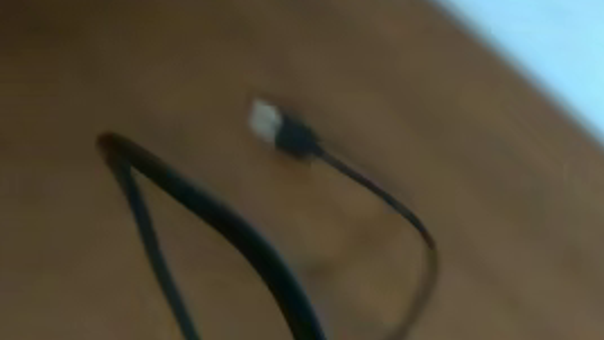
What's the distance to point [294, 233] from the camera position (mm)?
304 mm
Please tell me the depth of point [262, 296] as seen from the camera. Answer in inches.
11.4 in
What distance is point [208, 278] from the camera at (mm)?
289 mm
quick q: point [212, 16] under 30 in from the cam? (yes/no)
Yes
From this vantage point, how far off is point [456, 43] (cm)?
36.7 cm
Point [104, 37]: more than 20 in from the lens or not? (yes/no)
No
